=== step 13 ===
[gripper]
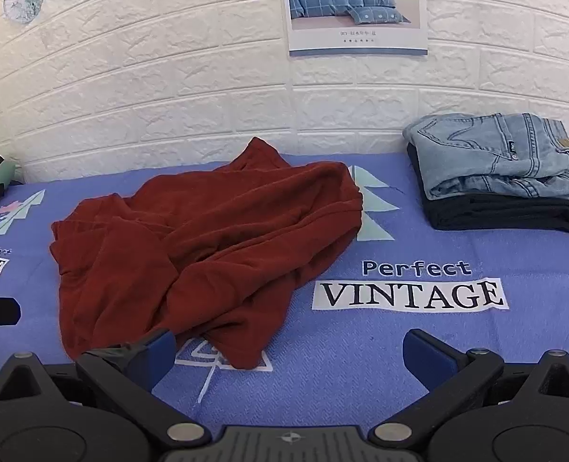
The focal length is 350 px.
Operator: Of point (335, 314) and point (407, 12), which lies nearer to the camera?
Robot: point (335, 314)
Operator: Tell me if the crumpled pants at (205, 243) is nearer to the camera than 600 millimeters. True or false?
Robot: true
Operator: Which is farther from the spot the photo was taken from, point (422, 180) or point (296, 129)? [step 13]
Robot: point (296, 129)
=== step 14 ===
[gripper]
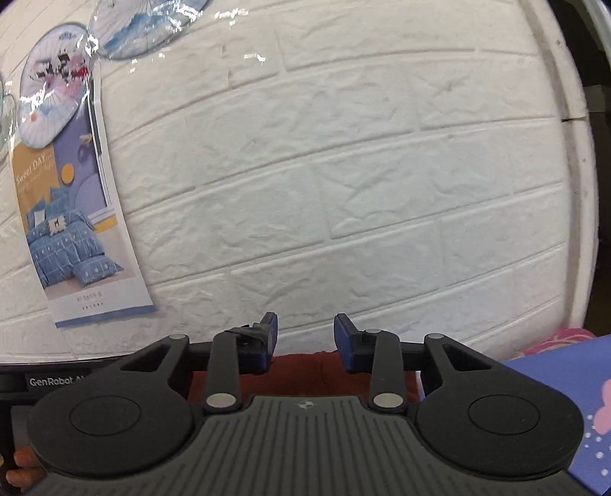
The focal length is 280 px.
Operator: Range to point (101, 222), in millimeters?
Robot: 277 millimeters
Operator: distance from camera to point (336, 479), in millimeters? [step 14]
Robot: 37 millimeters
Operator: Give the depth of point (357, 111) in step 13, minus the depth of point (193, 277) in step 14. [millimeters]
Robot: 214 millimeters
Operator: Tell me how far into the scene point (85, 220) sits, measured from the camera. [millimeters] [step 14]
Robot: 277 millimeters
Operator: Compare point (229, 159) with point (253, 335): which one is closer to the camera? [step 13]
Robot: point (253, 335)
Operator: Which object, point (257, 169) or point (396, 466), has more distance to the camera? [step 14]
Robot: point (257, 169)
